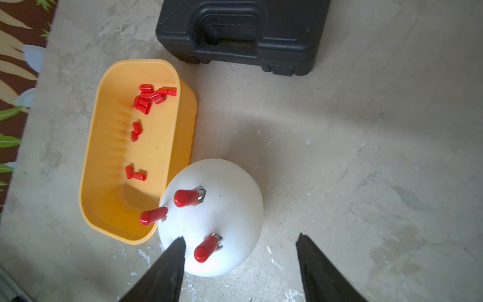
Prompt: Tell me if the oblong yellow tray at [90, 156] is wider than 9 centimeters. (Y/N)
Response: Y

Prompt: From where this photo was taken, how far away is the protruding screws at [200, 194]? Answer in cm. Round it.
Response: ~15 centimeters

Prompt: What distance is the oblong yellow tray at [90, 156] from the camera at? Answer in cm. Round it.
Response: ~28 centimeters

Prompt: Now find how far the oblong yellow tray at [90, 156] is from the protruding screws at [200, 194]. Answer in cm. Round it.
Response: ~24 centimeters

